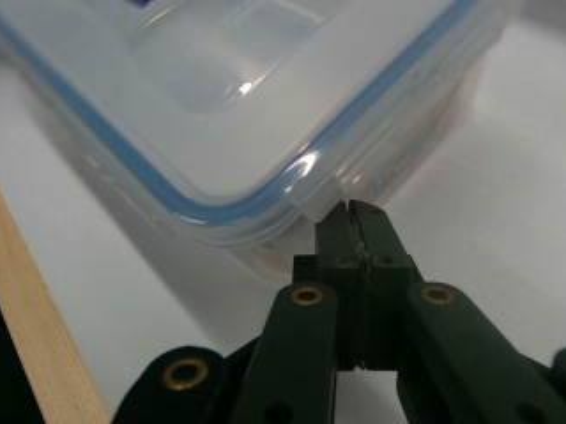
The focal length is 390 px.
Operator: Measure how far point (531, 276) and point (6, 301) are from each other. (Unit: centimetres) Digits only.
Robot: 20.8
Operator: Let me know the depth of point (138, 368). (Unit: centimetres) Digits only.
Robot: 14.5
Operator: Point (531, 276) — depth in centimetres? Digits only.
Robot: 12.0
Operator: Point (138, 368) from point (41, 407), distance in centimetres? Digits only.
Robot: 3.8
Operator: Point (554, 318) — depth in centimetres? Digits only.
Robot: 11.3
